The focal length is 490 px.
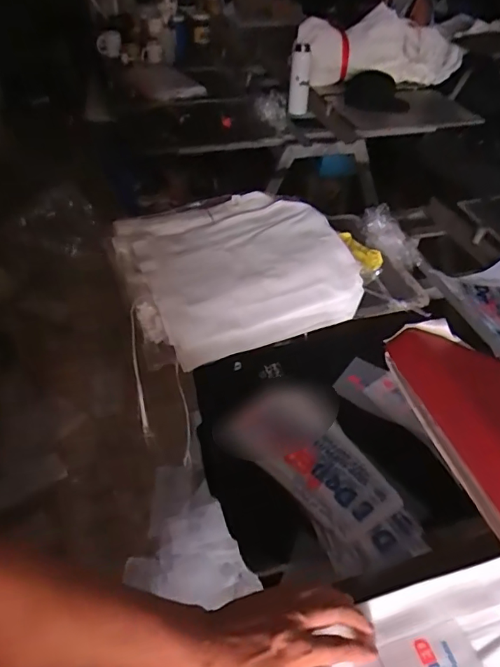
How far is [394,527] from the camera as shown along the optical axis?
697 millimetres

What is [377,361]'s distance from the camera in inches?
37.50

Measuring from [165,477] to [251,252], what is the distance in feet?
3.103

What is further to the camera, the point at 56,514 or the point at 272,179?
the point at 272,179

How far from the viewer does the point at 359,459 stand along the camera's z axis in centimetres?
77.7

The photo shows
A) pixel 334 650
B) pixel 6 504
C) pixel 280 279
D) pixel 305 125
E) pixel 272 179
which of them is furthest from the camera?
pixel 305 125

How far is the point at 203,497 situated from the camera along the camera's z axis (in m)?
1.639

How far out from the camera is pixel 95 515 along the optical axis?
1574mm

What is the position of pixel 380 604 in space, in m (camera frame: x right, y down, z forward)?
(0.135, 0.280, 0.502)

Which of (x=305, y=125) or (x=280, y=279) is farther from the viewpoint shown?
(x=305, y=125)

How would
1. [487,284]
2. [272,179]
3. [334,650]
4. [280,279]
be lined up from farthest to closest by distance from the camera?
[272,179] → [487,284] → [280,279] → [334,650]

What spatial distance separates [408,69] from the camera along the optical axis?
2.361 meters

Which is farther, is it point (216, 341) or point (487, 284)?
point (487, 284)

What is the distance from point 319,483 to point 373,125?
1.841 m

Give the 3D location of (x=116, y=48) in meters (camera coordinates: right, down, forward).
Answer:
(-0.593, -1.260, 2.154)

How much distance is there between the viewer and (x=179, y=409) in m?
1.677

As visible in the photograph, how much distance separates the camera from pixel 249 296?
3.228 ft

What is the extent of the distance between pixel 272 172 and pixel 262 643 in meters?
1.750

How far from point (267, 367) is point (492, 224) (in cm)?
95.8

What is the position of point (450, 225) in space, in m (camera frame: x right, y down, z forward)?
(0.575, -0.310, 1.398)

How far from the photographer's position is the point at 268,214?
1.165 metres

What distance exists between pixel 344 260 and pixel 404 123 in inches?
55.37

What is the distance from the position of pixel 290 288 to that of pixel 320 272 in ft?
0.275
